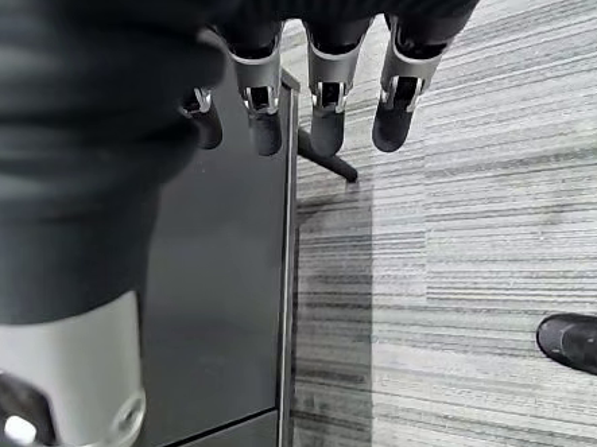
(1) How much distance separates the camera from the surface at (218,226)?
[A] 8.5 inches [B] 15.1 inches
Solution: B
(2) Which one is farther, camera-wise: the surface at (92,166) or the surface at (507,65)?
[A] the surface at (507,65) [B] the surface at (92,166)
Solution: A
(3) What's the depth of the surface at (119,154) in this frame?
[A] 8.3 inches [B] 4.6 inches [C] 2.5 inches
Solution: C
